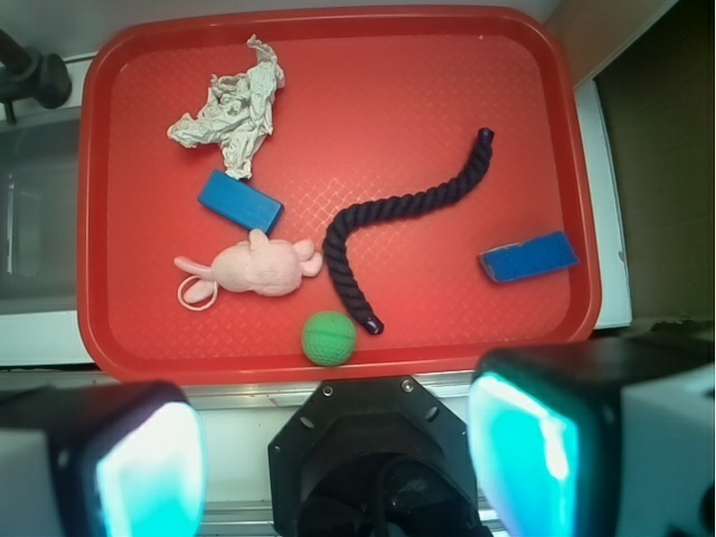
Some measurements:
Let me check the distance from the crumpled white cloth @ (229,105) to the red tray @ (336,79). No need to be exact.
It comes to 9 centimetres.
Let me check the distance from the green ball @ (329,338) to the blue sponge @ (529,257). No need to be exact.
It comes to 16 centimetres.
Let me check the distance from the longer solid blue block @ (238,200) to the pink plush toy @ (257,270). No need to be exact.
It comes to 6 centimetres.
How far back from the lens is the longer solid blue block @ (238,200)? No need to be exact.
Somewhere near 27 centimetres.
